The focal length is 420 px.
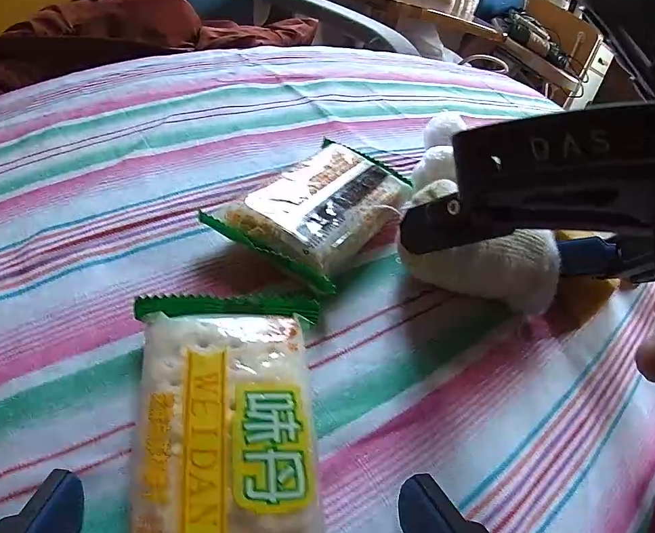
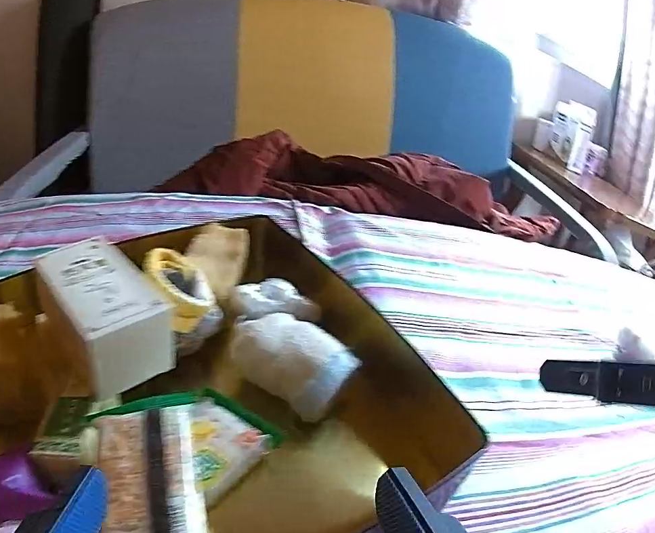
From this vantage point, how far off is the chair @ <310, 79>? That's 956 mm.
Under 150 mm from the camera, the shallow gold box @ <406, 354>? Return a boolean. False
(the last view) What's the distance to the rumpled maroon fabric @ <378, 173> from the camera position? Roughly 665 mm.
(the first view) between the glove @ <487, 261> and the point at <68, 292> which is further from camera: The glove @ <487, 261> lies farther out.
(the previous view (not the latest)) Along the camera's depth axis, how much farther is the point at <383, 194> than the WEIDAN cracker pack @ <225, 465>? 110 mm farther.
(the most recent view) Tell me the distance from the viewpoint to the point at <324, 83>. Roughly 964 mm from the viewpoint.
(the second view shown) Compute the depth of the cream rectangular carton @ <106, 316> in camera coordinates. 190 mm.
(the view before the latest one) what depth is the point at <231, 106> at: It's about 268 mm away.
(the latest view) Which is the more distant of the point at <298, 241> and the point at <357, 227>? The point at <357, 227>.
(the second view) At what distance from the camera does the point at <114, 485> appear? Its depth is about 145 mm.
